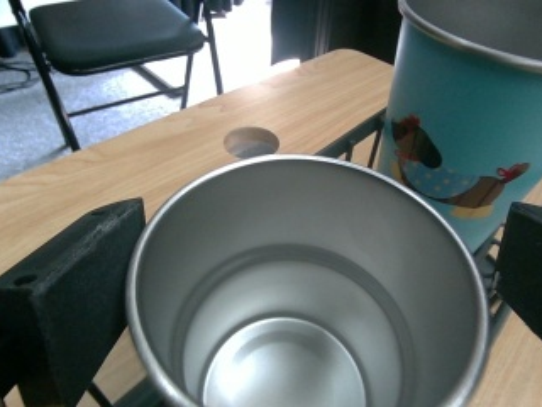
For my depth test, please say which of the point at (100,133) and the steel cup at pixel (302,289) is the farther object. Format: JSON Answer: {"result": "point at (100,133)"}
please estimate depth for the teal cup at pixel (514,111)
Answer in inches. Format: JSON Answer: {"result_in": 4.3}
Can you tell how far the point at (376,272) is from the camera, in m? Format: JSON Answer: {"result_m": 0.098}
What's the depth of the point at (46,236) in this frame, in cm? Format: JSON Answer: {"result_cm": 24.9}
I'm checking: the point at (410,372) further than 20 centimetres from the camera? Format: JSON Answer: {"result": false}
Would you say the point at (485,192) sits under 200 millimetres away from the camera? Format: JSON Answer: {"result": true}
